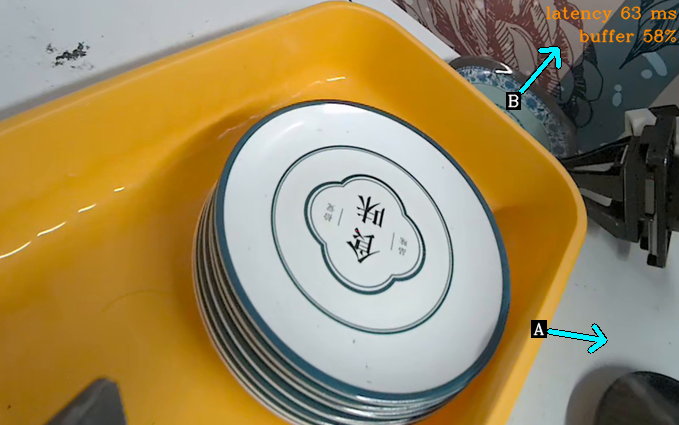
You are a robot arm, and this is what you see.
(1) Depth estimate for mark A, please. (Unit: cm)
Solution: 39.1
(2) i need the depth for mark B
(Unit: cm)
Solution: 53.6
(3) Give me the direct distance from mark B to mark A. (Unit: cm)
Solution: 30.0
